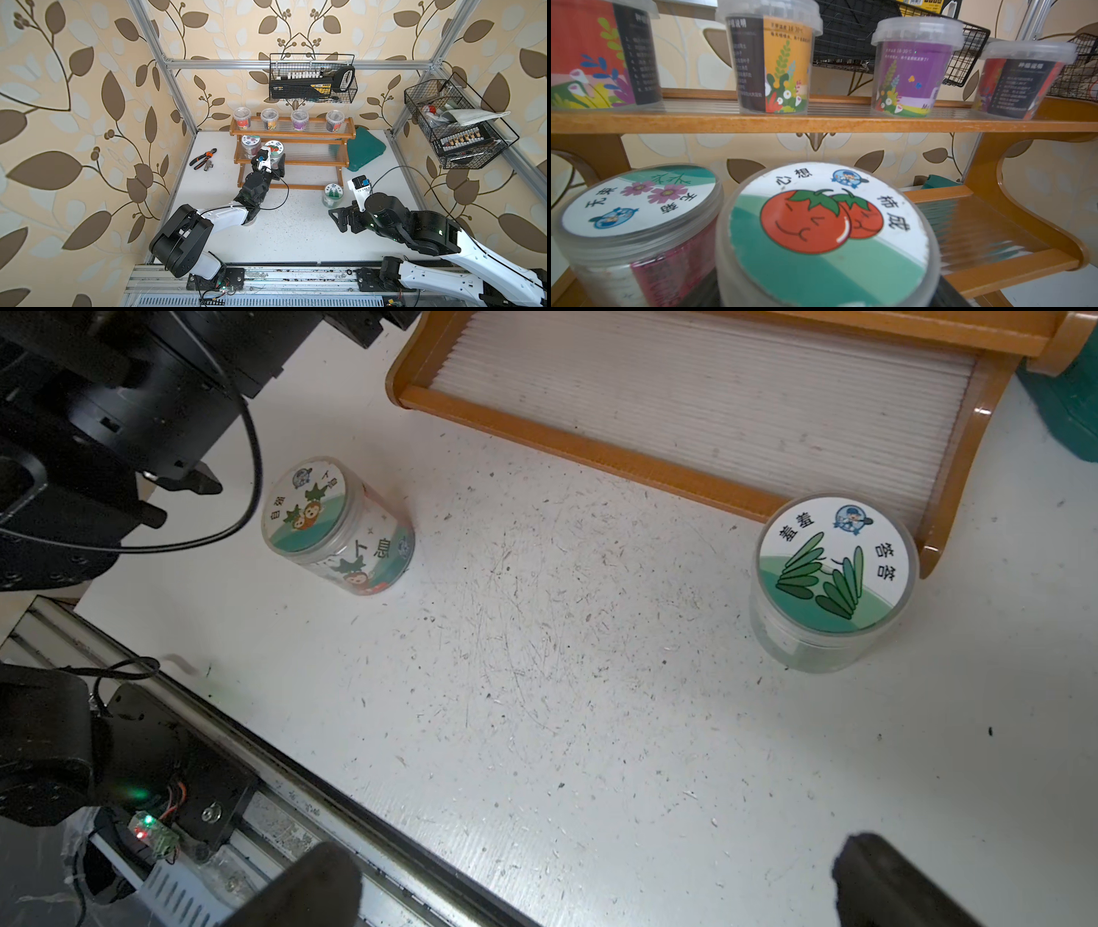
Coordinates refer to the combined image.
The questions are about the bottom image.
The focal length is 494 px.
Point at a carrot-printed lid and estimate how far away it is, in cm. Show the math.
Location: (329, 520)
Opposite edges: (262, 528), (345, 487)
Size in the image = √((345 − 262)² + (528 − 487)²) = 93 px
True size ≈ 7.8 cm
Distance from the camera = focal length × true size ÷ size in the image = 494 × 7.8 ÷ 93 = 41.4 cm
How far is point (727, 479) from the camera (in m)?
0.40
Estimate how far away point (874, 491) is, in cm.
36.5
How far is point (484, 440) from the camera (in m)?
0.48
